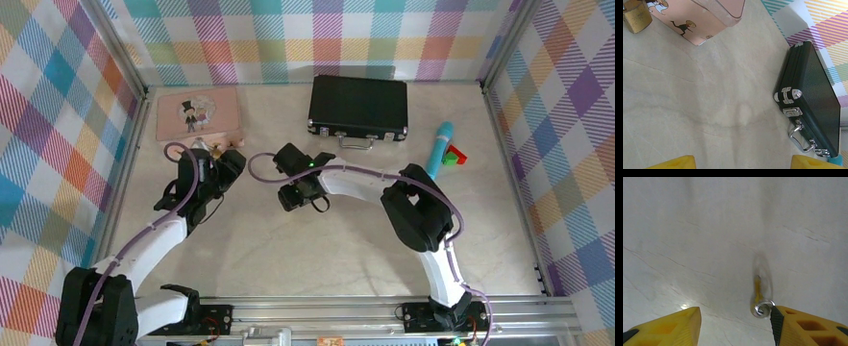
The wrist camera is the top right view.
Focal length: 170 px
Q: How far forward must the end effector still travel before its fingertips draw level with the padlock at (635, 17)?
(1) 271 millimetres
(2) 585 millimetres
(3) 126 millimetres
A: (3) 126 millimetres
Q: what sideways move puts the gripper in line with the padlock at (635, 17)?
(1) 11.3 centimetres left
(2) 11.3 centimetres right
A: (1) 11.3 centimetres left
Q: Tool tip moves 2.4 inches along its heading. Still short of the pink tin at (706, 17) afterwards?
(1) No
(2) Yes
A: (2) Yes
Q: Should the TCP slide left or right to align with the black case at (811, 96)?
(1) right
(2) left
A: (1) right
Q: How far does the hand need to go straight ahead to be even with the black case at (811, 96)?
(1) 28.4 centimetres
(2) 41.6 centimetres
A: (1) 28.4 centimetres
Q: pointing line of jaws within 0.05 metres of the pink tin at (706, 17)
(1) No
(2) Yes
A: (1) No
